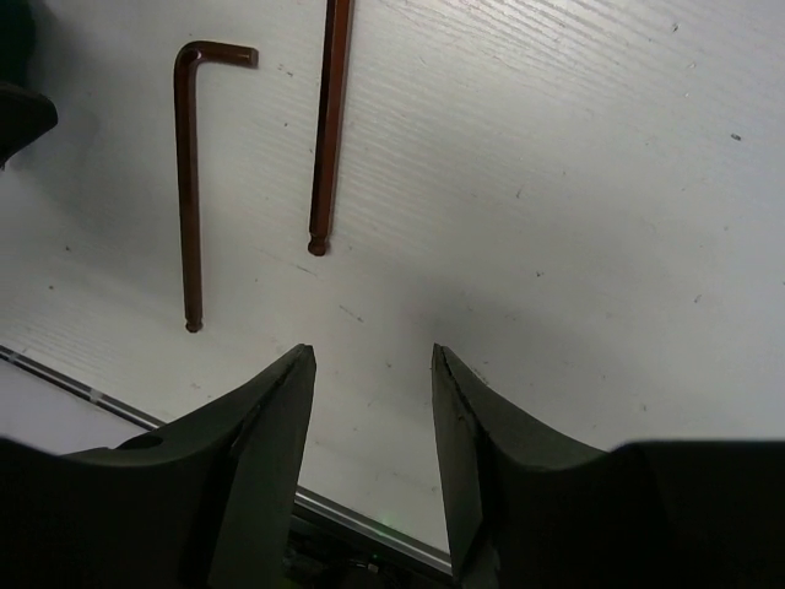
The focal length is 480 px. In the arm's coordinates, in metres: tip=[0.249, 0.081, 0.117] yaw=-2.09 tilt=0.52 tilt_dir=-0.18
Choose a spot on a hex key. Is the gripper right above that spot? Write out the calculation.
Hex key: pixel (200, 52)
Spot straight below the gripper: (421, 253)
Offset right in the picture ≈ -0.106 m
Offset up in the picture ≈ 0.094 m
Picture right, in the arm's axes = (cos(yaw), sin(yaw)) = (cos(-2.09), sin(-2.09)) = (-0.496, -0.868)
Picture up, in the arm's axes = (-sin(yaw), cos(yaw)) = (0.868, -0.496)
Move = offset right × picture right + offset up × picture up = -0.106 × (-0.496, -0.868) + 0.094 × (0.868, -0.496) = (0.134, 0.045) m
New position = tip + move = (0.249, 0.081) + (0.134, 0.045) = (0.383, 0.126) m
Length of the move = √(0.134² + 0.045²) = 0.141 m
Lined up (within 0.02 m)? 0.141 ≥ 0.02, so no
